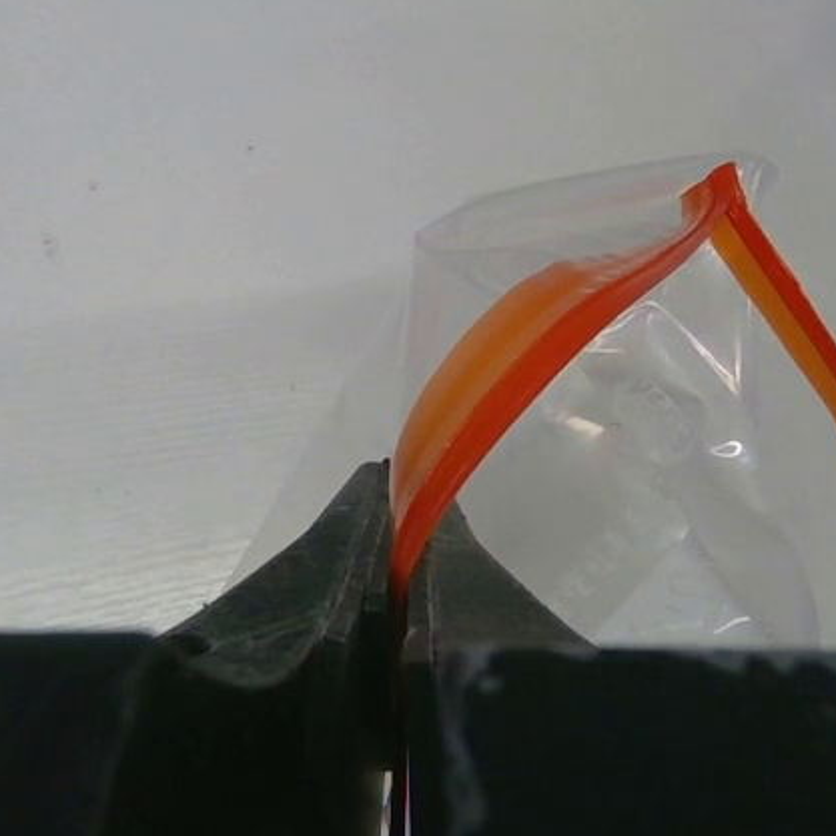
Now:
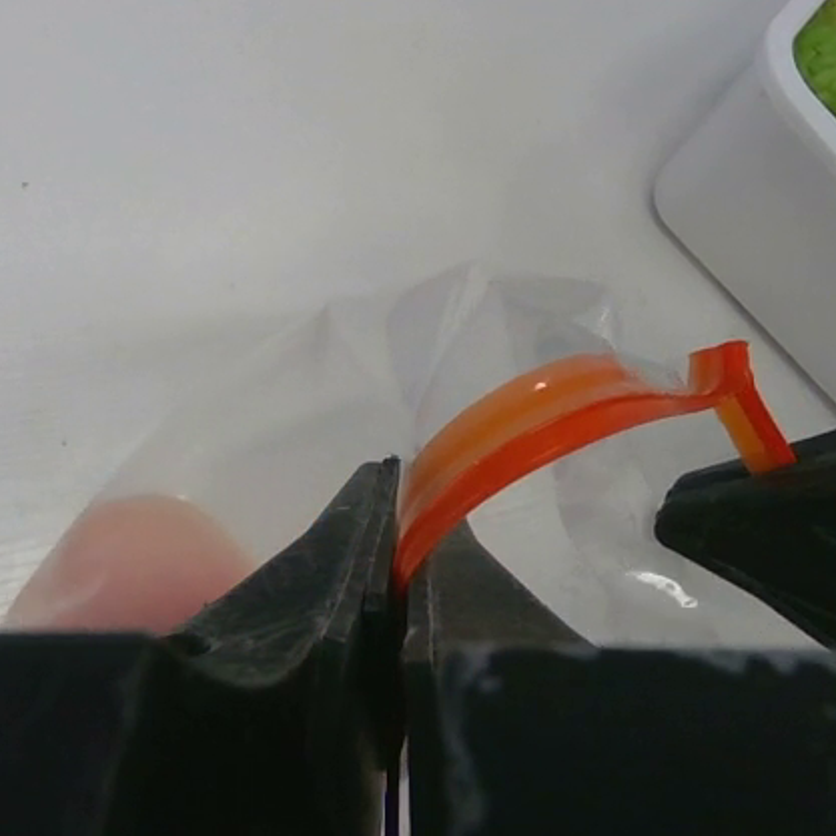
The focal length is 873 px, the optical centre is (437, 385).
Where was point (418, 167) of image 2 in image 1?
[628, 106]
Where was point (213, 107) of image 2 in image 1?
[420, 63]
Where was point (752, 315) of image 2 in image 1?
out of view
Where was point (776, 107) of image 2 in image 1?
out of view
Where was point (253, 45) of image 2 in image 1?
out of view
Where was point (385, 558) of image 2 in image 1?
on the gripper
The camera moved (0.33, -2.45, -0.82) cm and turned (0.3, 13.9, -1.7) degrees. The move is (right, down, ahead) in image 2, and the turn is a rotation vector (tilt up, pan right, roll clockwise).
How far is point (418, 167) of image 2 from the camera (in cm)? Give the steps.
Same point in image 1: (628, 106)
Lens distortion: small
Corrected for the turn = (628, 106) rotated by (-0.3, -13.9, 1.7) degrees = (421, 120)
Parallax in y = 120 - 167 = -47 px
Pixels from centre = 120 - 385 = -265 px
Depth = (focal length · move down - pixels from centre · move ahead) / parallax = (873 · (-2.45) - (-265) · (-0.82)) / (-47) = (-2138.85 - 217.3) / (-47) = -2356.15 / (-47) = 50.1 cm
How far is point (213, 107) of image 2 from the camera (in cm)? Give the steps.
Same point in image 1: (420, 63)
Lens distortion: small
Corrected for the turn = (420, 63) rotated by (-0.3, -13.9, 1.7) degrees = (213, 54)
Parallax in y = 54 - 107 = -53 px
Pixels from centre = 54 - 385 = -331 px
Depth = (focal length · move down - pixels from centre · move ahead) / parallax = (873 · (-2.45) - (-331) · (-0.82)) / (-53) = (-2138.85 - 271.42) / (-53) = -2410.27 / (-53) = 45.5 cm
